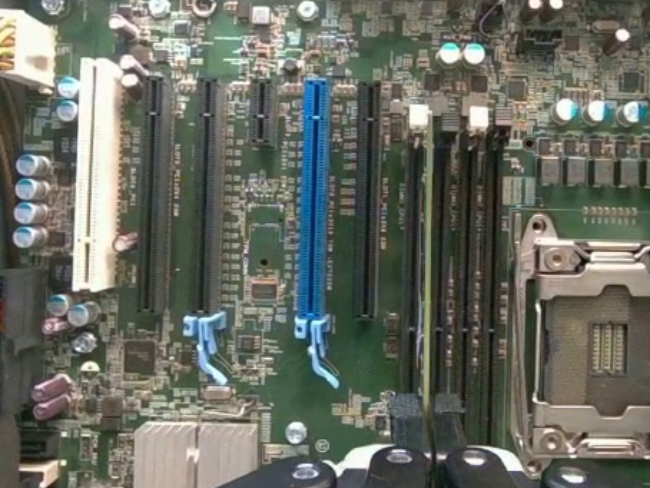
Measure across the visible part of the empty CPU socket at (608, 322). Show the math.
Actual span ≈ 8.4 cm
Edges: (605, 241), (614, 457)
Span in the image = √((614 − 605)² + (457 − 241)²) = 216 px
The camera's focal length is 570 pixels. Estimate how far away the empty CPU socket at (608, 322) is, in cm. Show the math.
Distance = focal length × actual span / span in the image = 570 × 8.4 / 216 = 22.2 cm
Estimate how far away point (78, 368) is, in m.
0.217
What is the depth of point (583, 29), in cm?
22.5
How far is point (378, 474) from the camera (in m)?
0.093
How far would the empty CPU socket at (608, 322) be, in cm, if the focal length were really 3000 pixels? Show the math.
Distance = focal length × actual span / span in the image = 3000 × 8.4 / 216 = 116.7 cm
